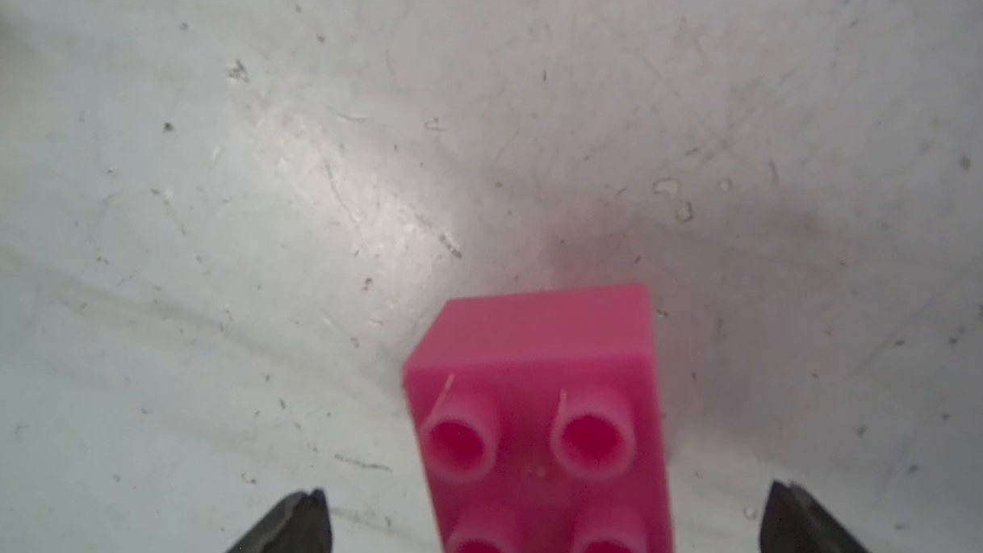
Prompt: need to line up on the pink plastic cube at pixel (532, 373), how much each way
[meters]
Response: Left 0.001 metres, then up 0.041 metres.

